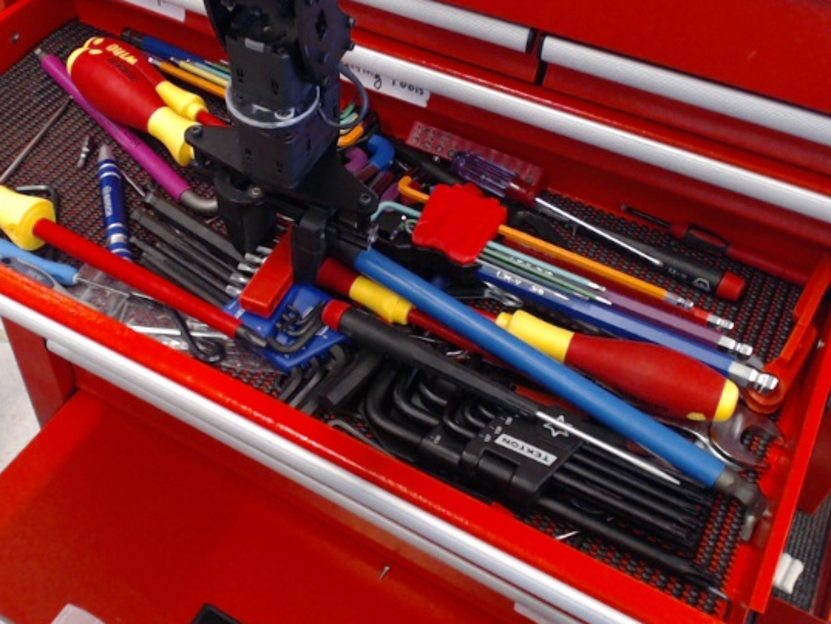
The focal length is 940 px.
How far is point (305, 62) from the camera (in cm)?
36.6
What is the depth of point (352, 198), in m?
0.417
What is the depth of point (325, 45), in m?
0.371
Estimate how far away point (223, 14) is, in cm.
37.3
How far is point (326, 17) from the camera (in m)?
0.363
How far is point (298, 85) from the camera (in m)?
0.382
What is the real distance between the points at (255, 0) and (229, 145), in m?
0.122
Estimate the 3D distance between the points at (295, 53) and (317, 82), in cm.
1.7
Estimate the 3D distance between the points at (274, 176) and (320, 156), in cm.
2.9
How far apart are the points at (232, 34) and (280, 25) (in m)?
0.019
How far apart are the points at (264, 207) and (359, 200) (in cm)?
5.4
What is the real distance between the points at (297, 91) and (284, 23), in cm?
2.8
